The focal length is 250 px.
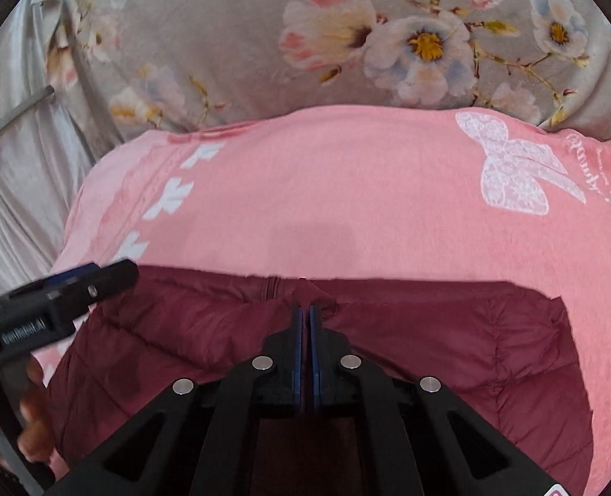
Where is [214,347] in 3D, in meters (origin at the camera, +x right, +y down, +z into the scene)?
(-0.062, 0.067, 0.156)

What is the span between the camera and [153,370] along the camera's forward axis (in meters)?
0.149

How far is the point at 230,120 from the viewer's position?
53.4 centimetres

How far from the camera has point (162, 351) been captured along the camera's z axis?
0.164 m

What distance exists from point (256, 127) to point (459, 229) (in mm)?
458

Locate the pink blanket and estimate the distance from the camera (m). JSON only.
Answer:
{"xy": [345, 195], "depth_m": 0.311}

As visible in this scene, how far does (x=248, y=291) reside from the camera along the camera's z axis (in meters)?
0.195

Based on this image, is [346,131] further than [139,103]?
No

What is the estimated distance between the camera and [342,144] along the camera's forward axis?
0.373m

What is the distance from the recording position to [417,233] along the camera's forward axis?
0.811ft

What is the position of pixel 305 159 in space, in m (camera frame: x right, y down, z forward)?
(-0.001, -0.137, 0.380)

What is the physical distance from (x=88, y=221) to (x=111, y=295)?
1.726ft

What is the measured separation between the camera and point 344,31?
0.308 meters

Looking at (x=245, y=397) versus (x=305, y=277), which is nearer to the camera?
(x=245, y=397)

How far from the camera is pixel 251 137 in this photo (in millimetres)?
484

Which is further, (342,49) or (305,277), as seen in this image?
(342,49)

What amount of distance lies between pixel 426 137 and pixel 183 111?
0.544 metres

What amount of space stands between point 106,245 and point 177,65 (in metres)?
0.409
